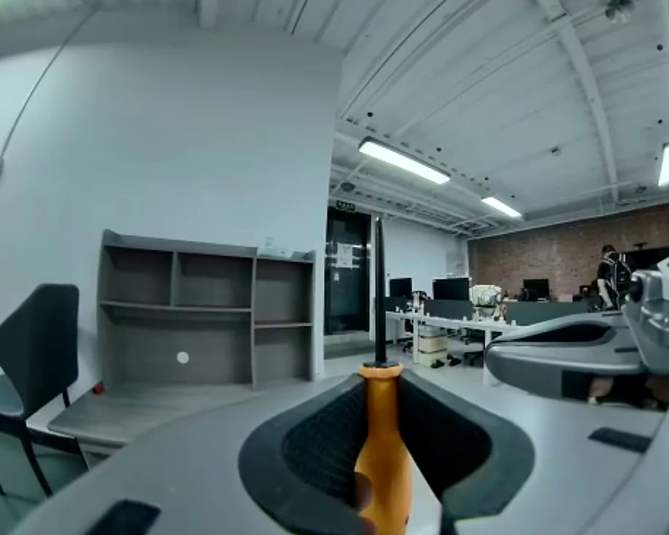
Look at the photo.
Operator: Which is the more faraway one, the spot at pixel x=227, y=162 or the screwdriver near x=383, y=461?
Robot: The spot at pixel x=227, y=162
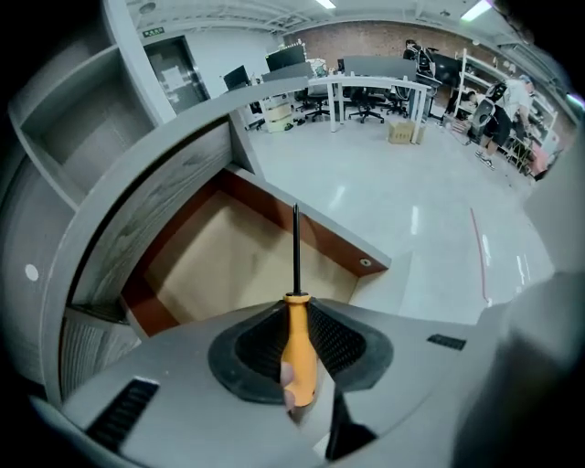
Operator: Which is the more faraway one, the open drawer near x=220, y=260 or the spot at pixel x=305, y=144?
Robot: The spot at pixel x=305, y=144
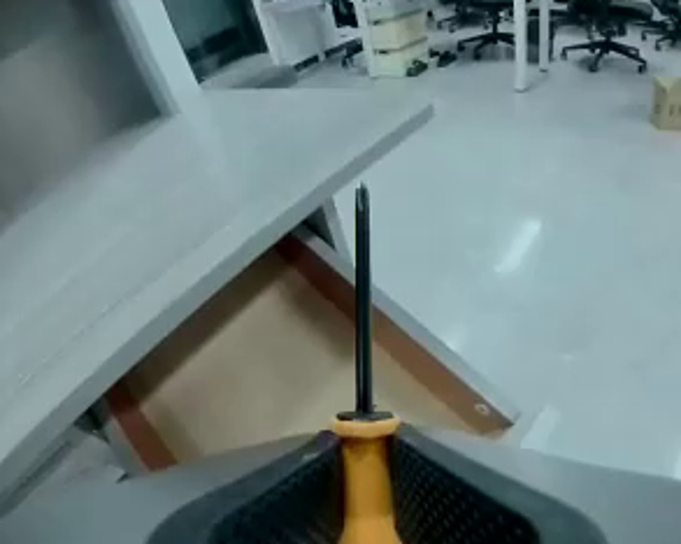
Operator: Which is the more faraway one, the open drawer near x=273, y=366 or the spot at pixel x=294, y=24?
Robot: The spot at pixel x=294, y=24
